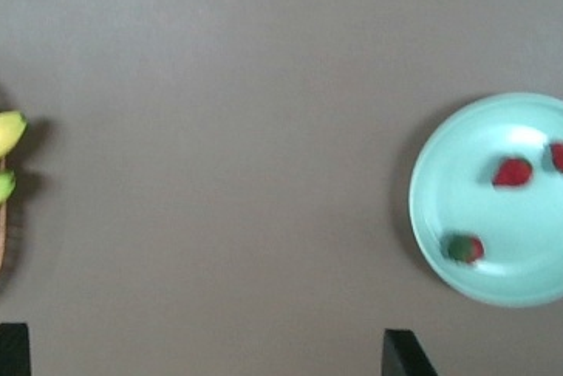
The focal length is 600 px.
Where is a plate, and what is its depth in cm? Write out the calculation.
Pixel: (551, 231)
Endpoints: (518, 93), (518, 305)
Span in the image = 305 - 93 = 212 px
Physical span ≈ 20.2 cm
Distance from the camera = focal length × physical span / span in the image = 600 × 20.2 / 212 = 57.2 cm
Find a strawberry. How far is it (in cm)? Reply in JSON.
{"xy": [512, 172], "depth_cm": 55.0}
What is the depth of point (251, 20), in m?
0.58
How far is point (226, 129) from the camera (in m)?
0.60
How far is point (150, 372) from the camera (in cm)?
63.3
